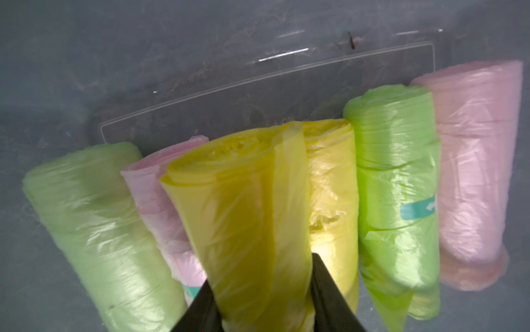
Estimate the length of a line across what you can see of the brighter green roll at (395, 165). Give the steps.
Physical span ≈ 14.5 cm
Endpoints: (387, 85), (411, 315)
Span in the image = √((411 − 387)² + (315 − 85)²) = 231 px
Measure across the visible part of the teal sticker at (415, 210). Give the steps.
Physical span ≈ 2.0 cm
Endpoints: (400, 214), (435, 205)
Span in the image = √((435 − 400)² + (214 − 205)²) = 36 px
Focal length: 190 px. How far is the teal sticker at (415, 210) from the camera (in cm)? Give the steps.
Depth = focal length × physical span / span in the image = 190 × 2.0 / 36 = 10.6 cm
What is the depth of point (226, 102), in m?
0.128
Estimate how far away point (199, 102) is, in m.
0.127
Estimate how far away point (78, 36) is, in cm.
11.1
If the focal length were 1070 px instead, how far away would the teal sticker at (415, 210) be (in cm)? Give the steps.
Depth = focal length × physical span / span in the image = 1070 × 2.0 / 36 = 59.4 cm
